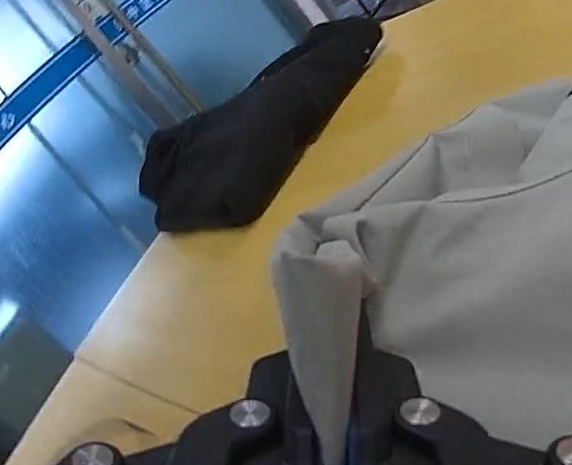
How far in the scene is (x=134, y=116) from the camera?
1.787 m

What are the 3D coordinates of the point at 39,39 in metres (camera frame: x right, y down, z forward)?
(-0.902, -0.666, 1.585)

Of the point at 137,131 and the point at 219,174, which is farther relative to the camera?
the point at 137,131

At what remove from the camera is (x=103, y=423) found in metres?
0.549

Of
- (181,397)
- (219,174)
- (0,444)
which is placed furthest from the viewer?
(0,444)

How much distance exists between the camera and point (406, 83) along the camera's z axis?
67.0 cm

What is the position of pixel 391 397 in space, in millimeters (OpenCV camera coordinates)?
(19, 32, 92)

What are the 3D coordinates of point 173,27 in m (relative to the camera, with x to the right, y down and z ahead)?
(-0.474, -0.828, 1.931)

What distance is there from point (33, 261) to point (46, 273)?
6.0cm

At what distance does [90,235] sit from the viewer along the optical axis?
166.0 centimetres

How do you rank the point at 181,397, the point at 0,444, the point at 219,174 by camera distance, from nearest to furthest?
1. the point at 181,397
2. the point at 219,174
3. the point at 0,444

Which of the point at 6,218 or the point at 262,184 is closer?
the point at 262,184

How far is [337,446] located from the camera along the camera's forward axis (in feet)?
0.278

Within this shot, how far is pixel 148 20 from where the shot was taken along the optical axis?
1862 millimetres

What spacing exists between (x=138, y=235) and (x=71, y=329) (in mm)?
418

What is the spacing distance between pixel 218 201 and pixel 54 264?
3.728 feet

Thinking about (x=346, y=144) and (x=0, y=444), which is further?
(x=0, y=444)

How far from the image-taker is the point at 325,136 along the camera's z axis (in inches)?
28.16

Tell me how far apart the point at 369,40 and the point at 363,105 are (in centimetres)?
17.2

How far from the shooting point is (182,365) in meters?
0.530

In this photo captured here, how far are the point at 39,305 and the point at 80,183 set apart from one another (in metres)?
0.439

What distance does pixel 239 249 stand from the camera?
2.078ft
